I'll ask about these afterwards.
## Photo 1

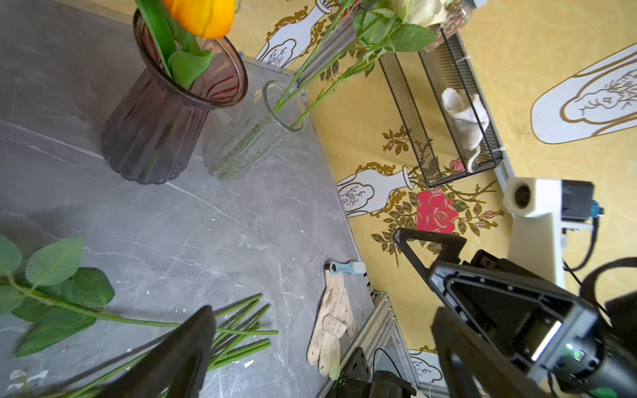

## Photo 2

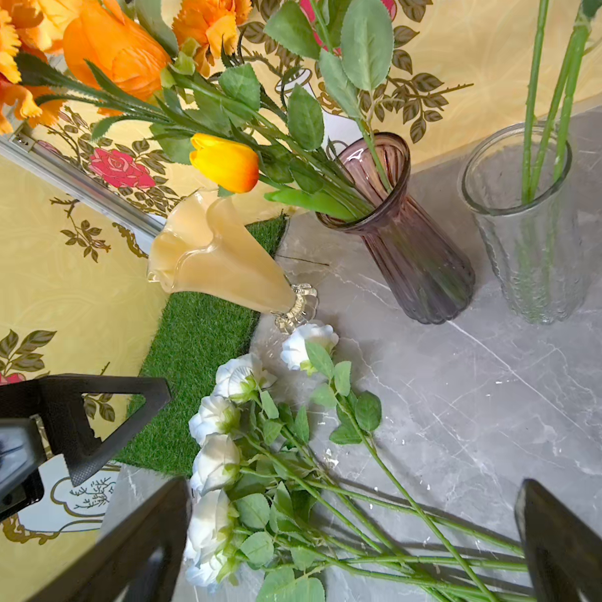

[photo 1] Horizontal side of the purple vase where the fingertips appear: right
